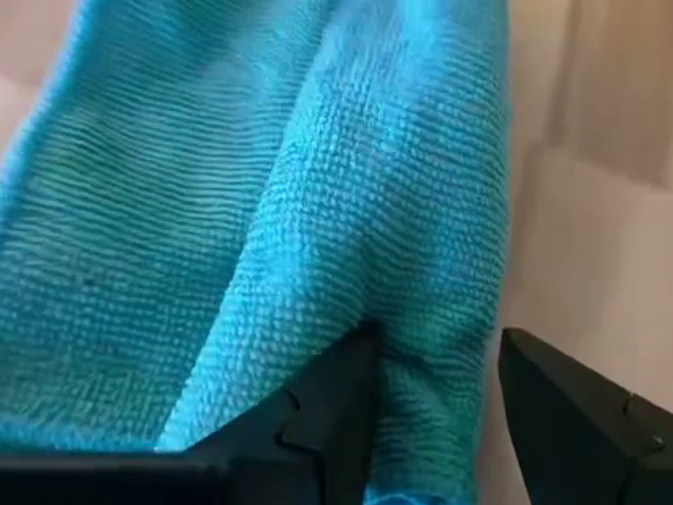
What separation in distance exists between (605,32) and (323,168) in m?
0.094

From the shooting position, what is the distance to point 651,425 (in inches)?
2.39

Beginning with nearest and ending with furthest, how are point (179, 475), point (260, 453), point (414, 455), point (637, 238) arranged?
1. point (179, 475)
2. point (260, 453)
3. point (414, 455)
4. point (637, 238)

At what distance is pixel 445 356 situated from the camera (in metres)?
0.100

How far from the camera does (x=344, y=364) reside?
8.5cm

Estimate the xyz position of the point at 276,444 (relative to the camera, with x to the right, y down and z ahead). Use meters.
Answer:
(-0.007, 0.023, 0.061)

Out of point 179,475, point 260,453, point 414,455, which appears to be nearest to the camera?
point 179,475

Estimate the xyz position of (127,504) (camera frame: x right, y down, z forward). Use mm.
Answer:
(-14, 17, 37)

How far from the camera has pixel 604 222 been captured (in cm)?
11.8

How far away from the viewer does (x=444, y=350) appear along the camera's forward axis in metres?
0.100

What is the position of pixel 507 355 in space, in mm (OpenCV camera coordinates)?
(32, 20, 94)

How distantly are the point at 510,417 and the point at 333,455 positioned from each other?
0.045 m

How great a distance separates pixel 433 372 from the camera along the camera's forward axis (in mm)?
100

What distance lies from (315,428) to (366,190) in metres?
0.052

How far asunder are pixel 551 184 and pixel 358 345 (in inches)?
2.58

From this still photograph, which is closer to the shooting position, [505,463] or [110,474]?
[110,474]

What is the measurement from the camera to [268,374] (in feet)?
0.307

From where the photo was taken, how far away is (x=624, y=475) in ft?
0.182

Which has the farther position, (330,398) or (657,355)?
(657,355)

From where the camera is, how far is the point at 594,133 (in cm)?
12.5

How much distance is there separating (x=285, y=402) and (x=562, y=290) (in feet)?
0.240

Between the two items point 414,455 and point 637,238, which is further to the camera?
point 637,238

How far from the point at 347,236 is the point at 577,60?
85 millimetres
